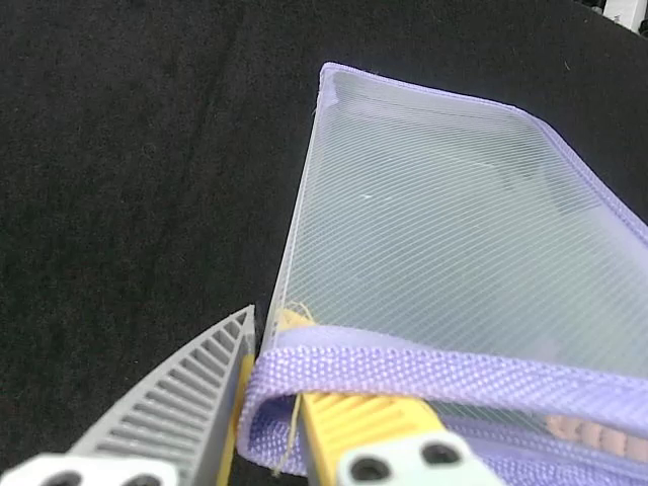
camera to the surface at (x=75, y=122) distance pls 22.8 cm
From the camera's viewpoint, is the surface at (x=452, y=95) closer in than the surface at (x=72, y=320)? No
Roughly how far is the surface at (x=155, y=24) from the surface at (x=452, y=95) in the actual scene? 16.2 cm
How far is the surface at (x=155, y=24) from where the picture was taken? 23.8 cm
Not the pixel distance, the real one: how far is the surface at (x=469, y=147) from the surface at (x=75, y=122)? 20.4 cm
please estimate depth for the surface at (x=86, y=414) 21.7 cm
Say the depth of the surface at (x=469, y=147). 25.1 cm
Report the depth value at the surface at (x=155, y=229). 22.8 cm
